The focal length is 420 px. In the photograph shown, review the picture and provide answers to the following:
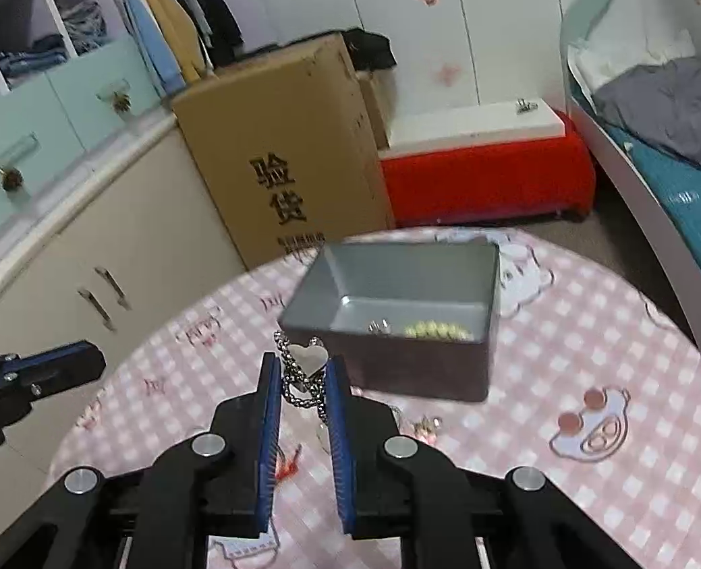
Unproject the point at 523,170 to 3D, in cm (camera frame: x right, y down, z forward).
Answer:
(60.0, -37.8, 130.0)

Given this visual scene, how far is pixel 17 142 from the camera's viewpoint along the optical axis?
632 millimetres

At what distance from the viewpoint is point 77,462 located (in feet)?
0.98

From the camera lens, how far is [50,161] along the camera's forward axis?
0.72 m

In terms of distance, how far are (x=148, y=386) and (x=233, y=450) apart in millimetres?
332

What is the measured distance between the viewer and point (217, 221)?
1.20 meters

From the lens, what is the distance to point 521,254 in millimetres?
357

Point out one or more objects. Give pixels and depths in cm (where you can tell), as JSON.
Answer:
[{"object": "red bench", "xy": [484, 182], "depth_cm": 135.8}, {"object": "cream cabinet", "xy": [126, 255], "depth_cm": 84.4}, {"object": "silver chain necklace", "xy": [300, 399]}]

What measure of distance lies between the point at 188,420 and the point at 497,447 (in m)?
0.24

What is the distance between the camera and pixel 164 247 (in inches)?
38.30

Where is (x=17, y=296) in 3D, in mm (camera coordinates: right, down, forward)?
(-586, 31, 569)

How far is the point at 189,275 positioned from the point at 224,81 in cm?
52.3

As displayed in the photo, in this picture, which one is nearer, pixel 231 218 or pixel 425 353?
pixel 425 353

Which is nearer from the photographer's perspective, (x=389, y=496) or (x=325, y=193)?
(x=389, y=496)

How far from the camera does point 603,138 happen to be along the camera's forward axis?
110.8cm

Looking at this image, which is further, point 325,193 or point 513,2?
point 513,2

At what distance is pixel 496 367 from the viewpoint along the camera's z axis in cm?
28.9

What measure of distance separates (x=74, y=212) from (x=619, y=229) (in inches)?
66.64
